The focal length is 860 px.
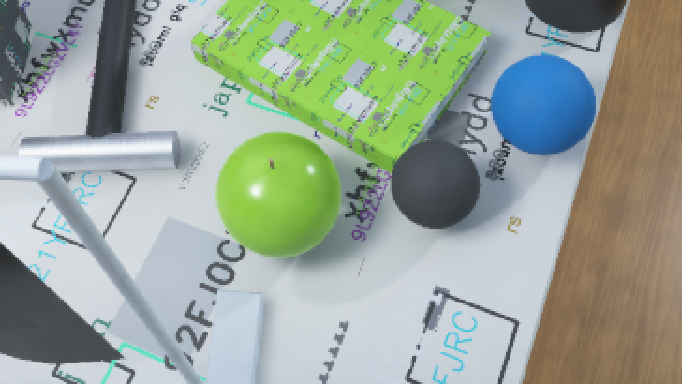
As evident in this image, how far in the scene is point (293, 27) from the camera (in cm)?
62.9

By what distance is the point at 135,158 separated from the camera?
0.59 m

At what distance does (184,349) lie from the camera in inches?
21.82

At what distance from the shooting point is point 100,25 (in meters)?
0.67

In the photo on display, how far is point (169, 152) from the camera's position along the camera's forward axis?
58.7 cm

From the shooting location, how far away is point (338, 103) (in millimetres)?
599
